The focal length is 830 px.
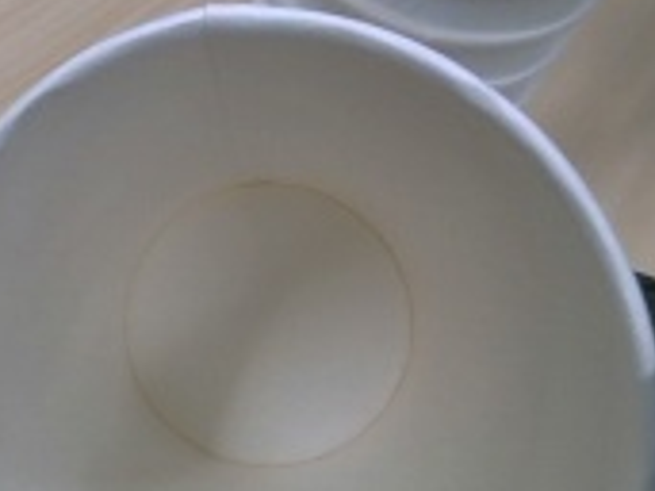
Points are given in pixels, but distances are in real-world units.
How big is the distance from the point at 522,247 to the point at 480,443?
0.025 meters

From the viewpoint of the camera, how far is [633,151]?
0.325 meters

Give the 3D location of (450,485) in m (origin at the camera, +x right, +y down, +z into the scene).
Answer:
(0.014, 0.028, 0.102)

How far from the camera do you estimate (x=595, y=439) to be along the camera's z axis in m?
0.089

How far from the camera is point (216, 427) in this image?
0.123 metres

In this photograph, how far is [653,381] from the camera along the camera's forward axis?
8.3cm

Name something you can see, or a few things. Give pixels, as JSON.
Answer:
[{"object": "single paper cup", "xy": [281, 412]}]

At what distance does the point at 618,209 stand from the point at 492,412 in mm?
221

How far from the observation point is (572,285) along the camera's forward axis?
3.51 inches

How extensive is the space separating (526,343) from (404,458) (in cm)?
2.6

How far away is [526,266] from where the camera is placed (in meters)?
0.094

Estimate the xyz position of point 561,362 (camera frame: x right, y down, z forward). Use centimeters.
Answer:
(2.3, 1.2, 9.3)

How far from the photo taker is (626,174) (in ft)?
1.041

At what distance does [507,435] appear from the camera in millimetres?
99
